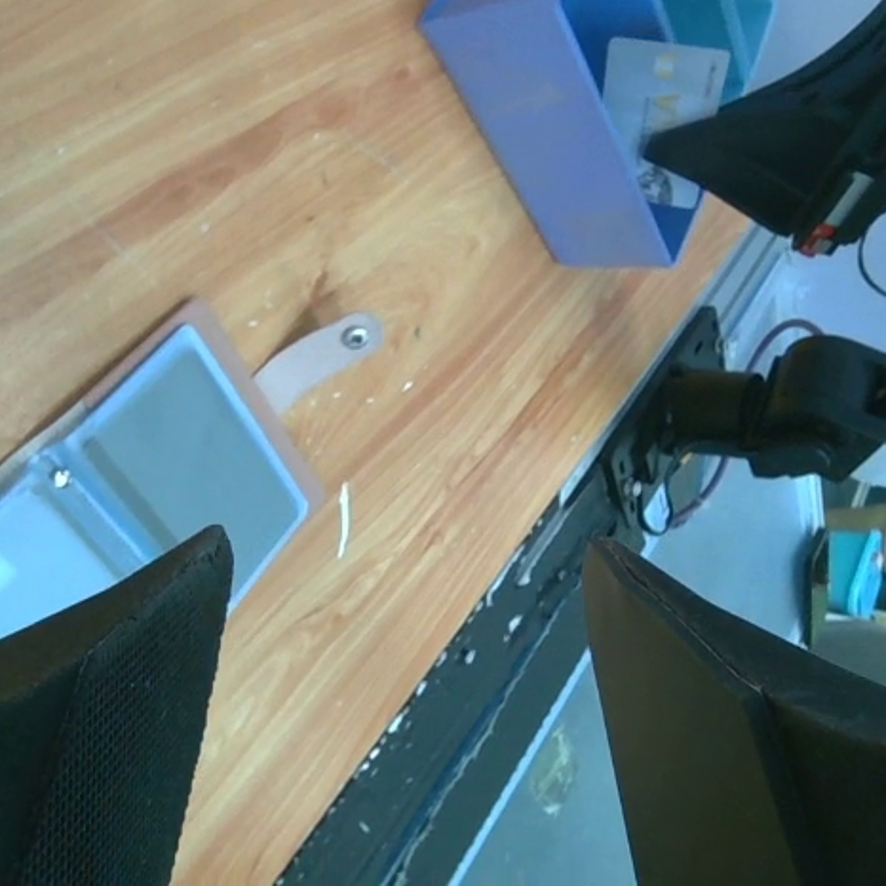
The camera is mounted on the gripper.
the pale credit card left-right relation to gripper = Right.
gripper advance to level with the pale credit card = 296 millimetres.
